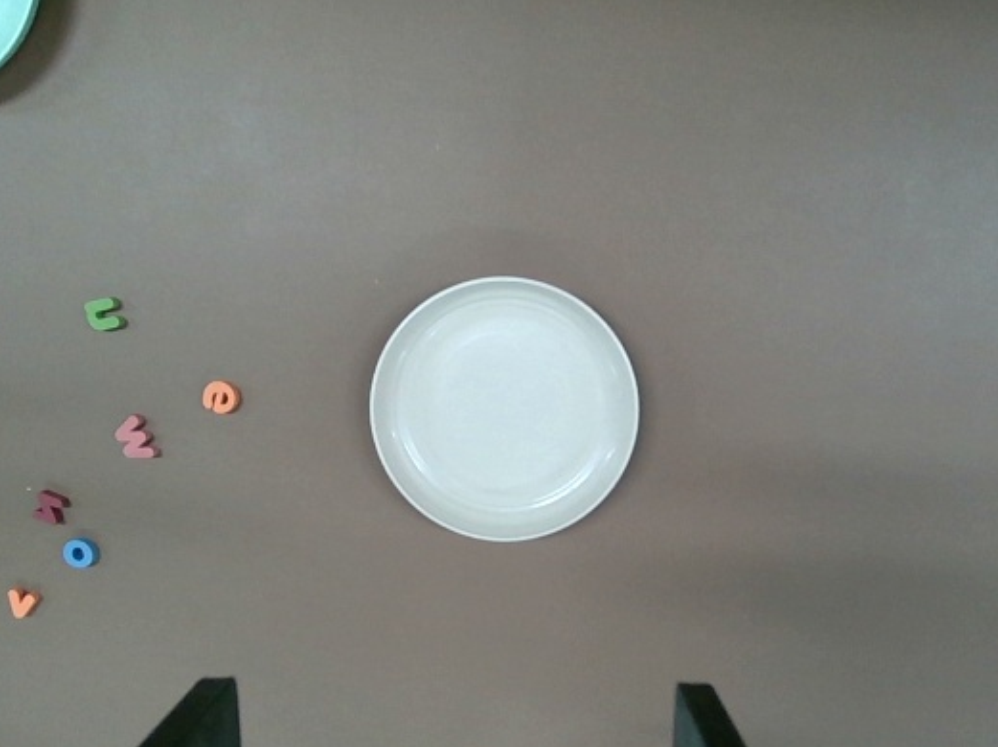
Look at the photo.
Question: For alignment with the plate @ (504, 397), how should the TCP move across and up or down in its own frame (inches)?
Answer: 0.3 right / 1.5 up

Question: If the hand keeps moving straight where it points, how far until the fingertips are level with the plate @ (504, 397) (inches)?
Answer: 16.0

